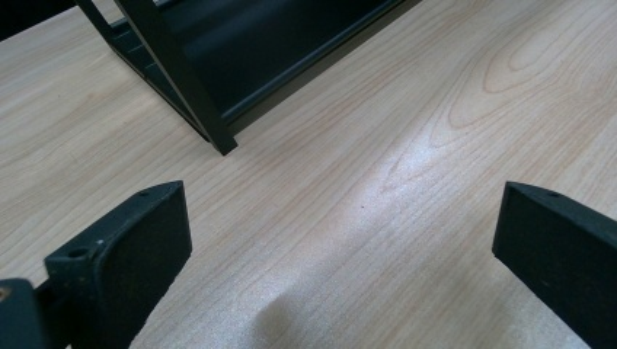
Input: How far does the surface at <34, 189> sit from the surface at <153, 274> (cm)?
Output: about 24.7 cm
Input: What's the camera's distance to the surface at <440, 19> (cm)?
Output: about 28.1 cm
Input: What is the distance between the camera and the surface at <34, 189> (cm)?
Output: about 24.6 cm
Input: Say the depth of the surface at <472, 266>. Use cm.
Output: about 14.3 cm
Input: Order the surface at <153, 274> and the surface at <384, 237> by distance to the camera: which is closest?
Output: the surface at <153, 274>
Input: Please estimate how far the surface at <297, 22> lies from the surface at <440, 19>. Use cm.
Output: about 13.0 cm
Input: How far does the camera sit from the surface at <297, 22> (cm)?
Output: about 29.9 cm
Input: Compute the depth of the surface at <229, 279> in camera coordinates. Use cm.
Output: about 16.5 cm
